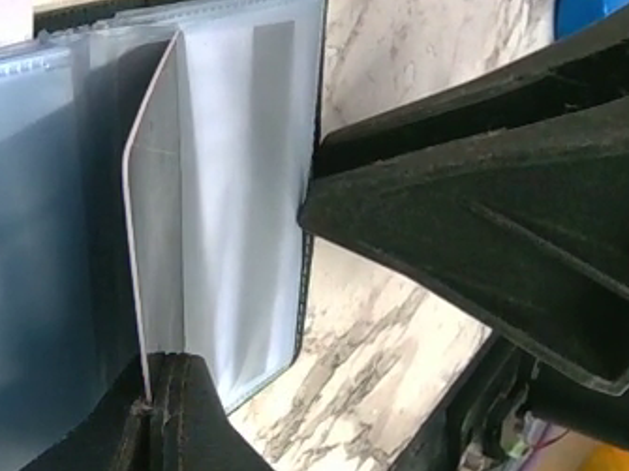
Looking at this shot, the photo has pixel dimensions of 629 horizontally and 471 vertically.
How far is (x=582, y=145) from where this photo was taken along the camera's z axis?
0.164m

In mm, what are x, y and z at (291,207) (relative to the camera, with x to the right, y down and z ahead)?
(-6, -6, 186)

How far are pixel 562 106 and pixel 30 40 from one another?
120mm

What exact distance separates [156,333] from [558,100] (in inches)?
4.11

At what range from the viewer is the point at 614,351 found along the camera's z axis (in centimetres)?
18.7

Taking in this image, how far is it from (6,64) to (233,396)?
10.0 centimetres

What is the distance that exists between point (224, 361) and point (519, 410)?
0.299 m

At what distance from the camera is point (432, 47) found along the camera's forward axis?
0.838ft

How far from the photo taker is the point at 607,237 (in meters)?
0.179

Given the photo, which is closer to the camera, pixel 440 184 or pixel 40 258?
pixel 40 258

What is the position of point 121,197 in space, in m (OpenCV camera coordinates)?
(-0.034, -0.007, 0.140)

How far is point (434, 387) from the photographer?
1.157 ft

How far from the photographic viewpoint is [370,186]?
18.2 centimetres

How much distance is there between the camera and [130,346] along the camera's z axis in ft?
0.497

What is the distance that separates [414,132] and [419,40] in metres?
0.062

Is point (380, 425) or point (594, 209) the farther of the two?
point (380, 425)

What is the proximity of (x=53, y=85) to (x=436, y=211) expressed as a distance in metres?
0.092

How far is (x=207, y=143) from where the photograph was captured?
0.155 metres

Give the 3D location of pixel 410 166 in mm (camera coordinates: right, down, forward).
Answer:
(20, -15, 179)

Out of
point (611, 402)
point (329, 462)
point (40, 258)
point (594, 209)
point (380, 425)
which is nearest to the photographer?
point (40, 258)

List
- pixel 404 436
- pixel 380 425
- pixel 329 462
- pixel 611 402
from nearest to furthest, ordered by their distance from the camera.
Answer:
pixel 329 462 → pixel 380 425 → pixel 404 436 → pixel 611 402

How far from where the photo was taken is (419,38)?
24.7cm

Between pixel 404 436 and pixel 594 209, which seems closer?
pixel 594 209
